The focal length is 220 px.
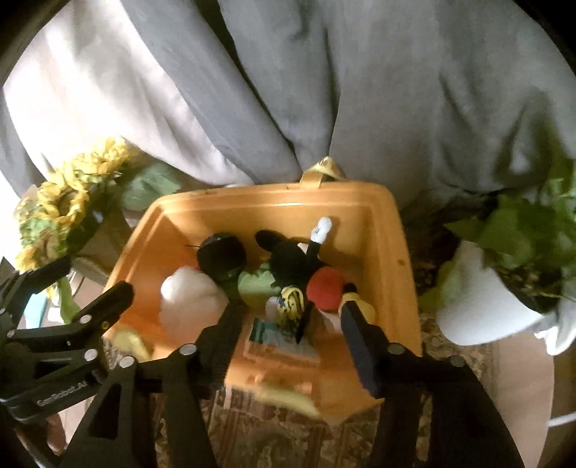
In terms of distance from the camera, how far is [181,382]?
5.8 centimetres

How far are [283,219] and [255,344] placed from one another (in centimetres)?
13.7

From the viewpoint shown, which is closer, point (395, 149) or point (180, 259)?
point (395, 149)

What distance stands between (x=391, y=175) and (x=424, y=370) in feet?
0.647

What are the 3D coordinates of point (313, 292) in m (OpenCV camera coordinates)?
(0.020, 0.042, 0.201)

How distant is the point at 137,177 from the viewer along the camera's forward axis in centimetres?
25.2

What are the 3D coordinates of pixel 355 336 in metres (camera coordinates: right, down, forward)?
(0.029, 0.040, 0.091)

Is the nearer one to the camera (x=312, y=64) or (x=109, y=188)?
(x=312, y=64)

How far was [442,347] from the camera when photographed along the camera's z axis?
22.2cm

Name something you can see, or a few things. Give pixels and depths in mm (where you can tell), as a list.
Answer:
- potted plant (522, 248)
- black mouse plush (295, 257): 230 mm

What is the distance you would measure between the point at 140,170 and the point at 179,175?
0.212 ft

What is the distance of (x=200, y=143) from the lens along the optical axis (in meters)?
0.314

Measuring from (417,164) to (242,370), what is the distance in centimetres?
24.2

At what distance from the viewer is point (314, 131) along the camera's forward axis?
0.225 meters

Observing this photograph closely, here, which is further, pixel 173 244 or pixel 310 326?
pixel 173 244

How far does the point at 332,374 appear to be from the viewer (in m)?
0.118

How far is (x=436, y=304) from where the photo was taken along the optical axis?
6.49 inches

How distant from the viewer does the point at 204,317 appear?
213mm
